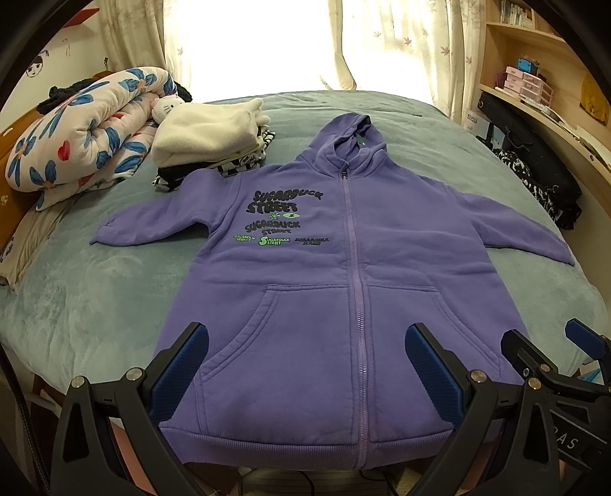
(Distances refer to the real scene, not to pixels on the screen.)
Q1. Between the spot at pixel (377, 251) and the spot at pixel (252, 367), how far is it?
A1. 238 mm

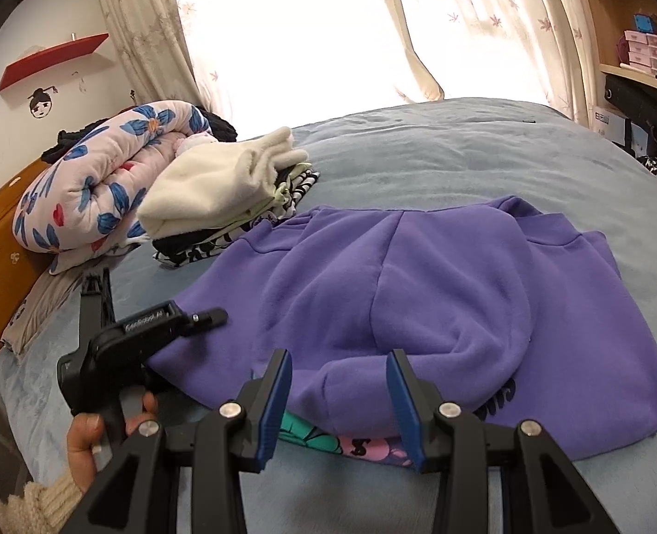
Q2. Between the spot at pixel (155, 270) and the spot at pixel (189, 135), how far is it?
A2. 640 mm

